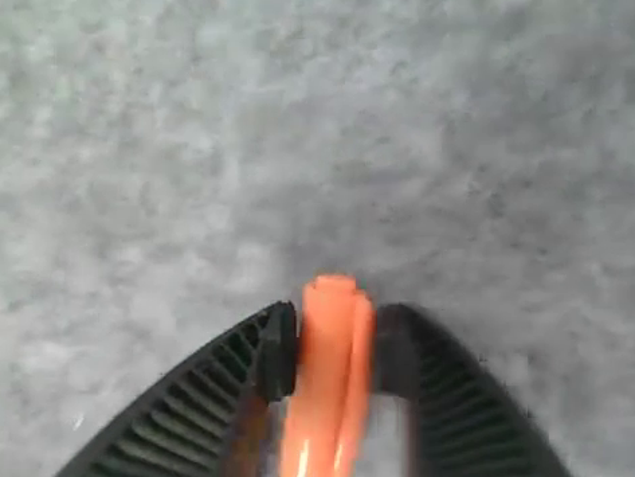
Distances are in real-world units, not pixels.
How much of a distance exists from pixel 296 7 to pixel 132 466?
10.0cm

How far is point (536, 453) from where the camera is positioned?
9.1 cm

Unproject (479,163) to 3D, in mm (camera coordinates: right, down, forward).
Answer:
(36, -17, 133)

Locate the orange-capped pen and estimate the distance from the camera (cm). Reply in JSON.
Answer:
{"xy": [325, 399], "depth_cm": 12.8}

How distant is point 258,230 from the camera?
0.145 meters

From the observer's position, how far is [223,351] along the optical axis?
11.6 centimetres

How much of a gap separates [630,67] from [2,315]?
161 millimetres

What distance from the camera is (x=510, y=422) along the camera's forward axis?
9.7 cm

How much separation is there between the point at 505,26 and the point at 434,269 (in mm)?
55

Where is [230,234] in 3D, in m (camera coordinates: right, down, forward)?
(-0.021, -0.001, 0.147)

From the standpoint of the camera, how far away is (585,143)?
0.421ft

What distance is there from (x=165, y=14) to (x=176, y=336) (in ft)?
0.254

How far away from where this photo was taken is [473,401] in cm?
10.2

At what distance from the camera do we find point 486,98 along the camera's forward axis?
0.130 m

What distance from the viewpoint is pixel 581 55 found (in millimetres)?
126
